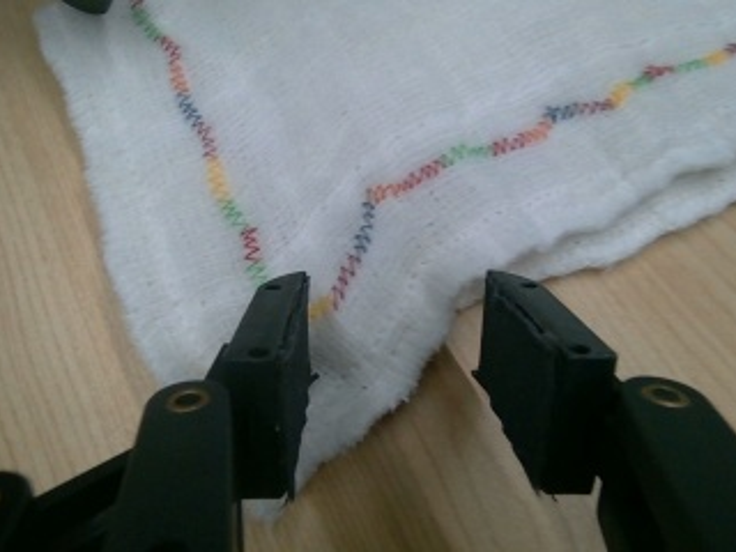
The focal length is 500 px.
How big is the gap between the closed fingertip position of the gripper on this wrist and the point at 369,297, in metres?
0.006

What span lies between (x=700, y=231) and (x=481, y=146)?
6.4 centimetres

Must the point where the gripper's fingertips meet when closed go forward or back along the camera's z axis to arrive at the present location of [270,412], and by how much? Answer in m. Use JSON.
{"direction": "back", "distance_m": 0.045}

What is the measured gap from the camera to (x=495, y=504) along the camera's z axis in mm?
106

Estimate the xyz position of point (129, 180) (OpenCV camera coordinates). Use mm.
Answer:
(-63, -25, 130)

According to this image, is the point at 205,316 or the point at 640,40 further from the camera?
the point at 640,40

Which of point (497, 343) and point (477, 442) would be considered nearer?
point (497, 343)

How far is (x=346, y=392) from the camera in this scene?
111 mm

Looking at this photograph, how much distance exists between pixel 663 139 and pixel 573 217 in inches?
1.55

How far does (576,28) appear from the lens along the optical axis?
15.1 centimetres

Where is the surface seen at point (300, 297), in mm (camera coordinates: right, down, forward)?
(-12, 4, 89)

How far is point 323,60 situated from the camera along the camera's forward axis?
0.146 m

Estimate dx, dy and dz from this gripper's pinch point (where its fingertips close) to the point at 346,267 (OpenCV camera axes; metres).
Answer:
(-0.011, -0.008, 0.005)

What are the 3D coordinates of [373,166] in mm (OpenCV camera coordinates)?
(1, -28, 130)

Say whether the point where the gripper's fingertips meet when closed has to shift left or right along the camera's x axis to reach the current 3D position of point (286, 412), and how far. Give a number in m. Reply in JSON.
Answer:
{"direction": "left", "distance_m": 0.017}

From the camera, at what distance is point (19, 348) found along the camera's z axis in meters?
0.111

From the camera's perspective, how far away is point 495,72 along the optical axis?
14.4 centimetres

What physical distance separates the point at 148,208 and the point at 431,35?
9.5 centimetres

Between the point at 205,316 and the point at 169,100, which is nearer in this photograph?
the point at 205,316

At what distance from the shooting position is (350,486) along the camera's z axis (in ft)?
0.344

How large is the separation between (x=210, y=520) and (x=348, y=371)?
0.065 m

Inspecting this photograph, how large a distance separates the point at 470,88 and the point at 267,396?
0.110 m

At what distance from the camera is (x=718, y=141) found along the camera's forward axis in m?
0.143

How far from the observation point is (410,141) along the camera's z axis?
13.3 cm

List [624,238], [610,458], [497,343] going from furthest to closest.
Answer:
[624,238] > [497,343] > [610,458]

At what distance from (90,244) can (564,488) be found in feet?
0.380

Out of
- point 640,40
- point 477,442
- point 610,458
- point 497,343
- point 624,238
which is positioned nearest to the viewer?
point 610,458
